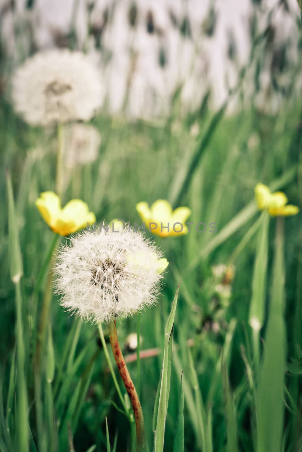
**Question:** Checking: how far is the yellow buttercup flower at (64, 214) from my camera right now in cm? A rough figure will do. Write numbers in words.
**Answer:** seventeen centimetres

